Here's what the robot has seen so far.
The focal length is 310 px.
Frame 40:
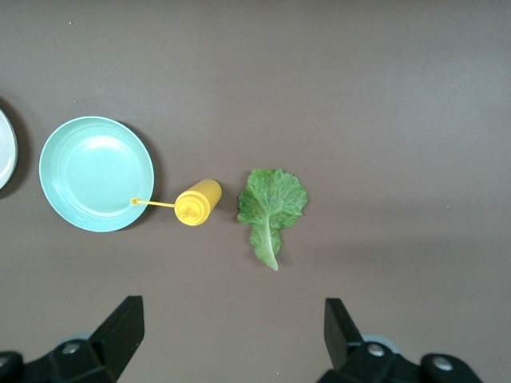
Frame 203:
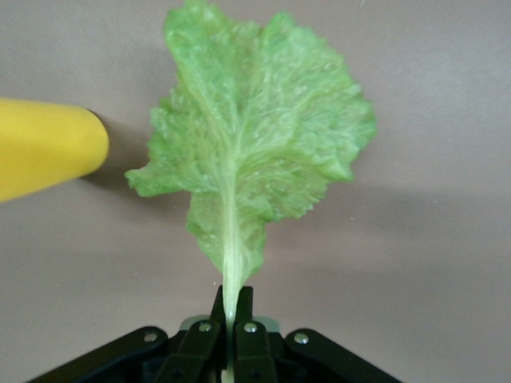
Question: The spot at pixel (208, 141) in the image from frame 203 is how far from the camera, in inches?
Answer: It's 5.3 in away.

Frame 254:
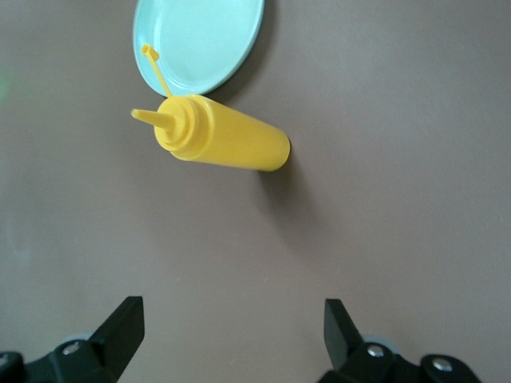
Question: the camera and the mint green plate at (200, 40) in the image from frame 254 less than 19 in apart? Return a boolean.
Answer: true

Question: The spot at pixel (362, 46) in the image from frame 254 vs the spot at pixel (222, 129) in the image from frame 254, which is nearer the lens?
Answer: The spot at pixel (222, 129) in the image from frame 254 is the nearer one.

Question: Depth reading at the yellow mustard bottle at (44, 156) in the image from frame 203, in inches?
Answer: About 5.8 in.

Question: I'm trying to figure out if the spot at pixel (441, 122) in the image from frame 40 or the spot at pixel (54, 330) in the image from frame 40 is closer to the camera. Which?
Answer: It's the spot at pixel (441, 122) in the image from frame 40.

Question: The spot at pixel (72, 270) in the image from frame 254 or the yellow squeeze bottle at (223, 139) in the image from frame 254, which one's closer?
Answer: The yellow squeeze bottle at (223, 139) in the image from frame 254 is nearer the lens.

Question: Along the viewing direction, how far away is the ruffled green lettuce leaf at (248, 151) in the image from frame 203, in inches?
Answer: Roughly 5.3 in.

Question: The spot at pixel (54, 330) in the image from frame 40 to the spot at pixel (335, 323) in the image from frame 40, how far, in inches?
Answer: approx 26.7 in

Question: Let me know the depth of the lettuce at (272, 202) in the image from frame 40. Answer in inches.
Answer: Looks like 20.8 in.

